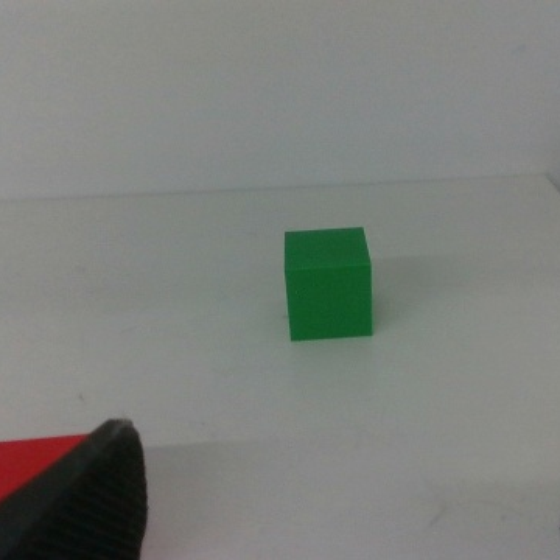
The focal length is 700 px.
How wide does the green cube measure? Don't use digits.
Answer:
forty-nine millimetres
